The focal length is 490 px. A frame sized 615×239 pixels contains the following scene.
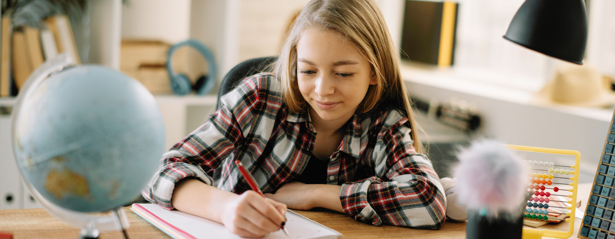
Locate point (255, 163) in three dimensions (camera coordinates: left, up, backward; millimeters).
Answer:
(120, -101, -1130)

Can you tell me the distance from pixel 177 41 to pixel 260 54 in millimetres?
665

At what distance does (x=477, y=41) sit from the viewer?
329cm

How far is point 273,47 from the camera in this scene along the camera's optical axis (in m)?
3.13

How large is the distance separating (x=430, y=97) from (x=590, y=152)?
1.19 m

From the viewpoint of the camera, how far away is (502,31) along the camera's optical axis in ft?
10.1

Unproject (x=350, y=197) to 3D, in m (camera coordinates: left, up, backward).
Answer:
(-0.08, -0.15, -0.93)

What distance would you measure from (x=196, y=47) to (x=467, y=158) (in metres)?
1.75

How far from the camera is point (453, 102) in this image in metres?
2.96

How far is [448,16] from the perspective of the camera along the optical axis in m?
3.31

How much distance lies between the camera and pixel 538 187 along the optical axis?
0.86m

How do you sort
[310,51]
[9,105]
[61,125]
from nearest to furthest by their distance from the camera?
[61,125] → [310,51] → [9,105]

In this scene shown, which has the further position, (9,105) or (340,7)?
(9,105)

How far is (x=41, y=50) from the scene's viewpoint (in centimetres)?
193

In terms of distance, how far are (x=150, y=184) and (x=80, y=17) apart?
148cm

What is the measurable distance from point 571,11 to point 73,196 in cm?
82

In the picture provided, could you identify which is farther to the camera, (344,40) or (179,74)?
(179,74)

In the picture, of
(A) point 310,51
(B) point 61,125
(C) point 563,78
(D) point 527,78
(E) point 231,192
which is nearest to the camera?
(B) point 61,125

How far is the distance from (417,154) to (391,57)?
225mm

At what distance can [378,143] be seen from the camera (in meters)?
1.13

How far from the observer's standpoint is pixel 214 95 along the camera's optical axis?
2316 mm

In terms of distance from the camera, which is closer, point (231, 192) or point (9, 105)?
point (231, 192)

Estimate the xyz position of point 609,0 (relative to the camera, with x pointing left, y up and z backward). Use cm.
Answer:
(-146, 57, -235)
